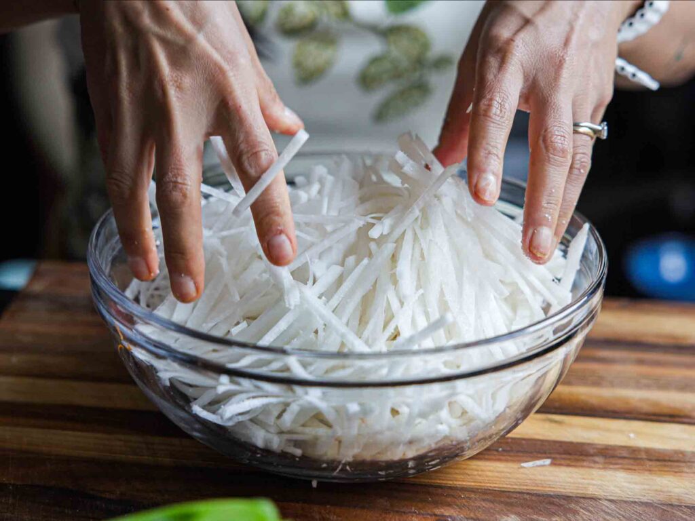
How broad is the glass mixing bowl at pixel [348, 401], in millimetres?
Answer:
201 mm
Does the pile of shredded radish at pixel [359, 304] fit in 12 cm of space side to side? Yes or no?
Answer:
no
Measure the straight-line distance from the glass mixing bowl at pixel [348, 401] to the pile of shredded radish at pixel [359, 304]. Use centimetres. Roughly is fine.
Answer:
6 cm
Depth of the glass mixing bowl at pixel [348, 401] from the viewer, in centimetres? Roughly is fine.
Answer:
49 cm
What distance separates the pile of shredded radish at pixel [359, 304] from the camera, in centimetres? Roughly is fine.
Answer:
54 cm
